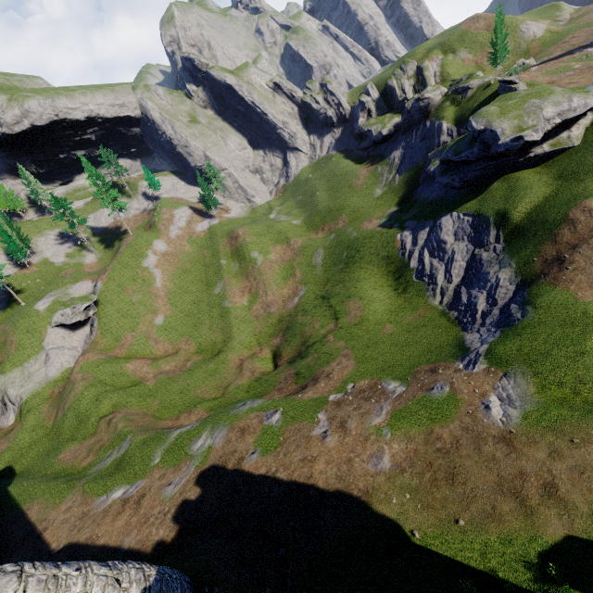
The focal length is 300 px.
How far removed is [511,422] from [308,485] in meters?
12.8

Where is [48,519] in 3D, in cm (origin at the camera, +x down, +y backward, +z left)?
(1807, -2405, 2010)

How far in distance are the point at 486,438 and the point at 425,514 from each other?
5.60m

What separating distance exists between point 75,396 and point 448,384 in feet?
142

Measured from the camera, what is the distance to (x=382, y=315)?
36.7 meters

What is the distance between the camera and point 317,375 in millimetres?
31781

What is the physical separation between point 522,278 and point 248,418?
2780 cm

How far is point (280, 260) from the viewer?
181 ft

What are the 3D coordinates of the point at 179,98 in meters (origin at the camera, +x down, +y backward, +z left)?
(-51.83, -77.69, 30.71)

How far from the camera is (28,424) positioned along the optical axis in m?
38.5

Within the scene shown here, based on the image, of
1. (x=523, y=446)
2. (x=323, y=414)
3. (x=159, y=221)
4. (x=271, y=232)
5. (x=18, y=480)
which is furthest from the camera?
(x=159, y=221)

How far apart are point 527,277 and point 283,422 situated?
25.1m

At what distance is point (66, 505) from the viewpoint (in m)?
24.7

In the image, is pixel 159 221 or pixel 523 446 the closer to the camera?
pixel 523 446

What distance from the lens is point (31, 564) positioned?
10305 millimetres

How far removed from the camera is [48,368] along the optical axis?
44500 millimetres

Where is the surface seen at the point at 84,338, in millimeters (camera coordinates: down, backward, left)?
(6976, -49062, 35034)

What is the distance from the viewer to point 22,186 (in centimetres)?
6969

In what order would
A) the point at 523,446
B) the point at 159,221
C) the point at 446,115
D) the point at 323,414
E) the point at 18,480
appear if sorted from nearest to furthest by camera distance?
the point at 523,446
the point at 323,414
the point at 18,480
the point at 446,115
the point at 159,221

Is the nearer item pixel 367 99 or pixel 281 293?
pixel 281 293

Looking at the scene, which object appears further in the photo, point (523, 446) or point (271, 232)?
point (271, 232)

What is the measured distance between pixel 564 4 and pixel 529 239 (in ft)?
262

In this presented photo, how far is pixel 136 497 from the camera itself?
23.2 meters
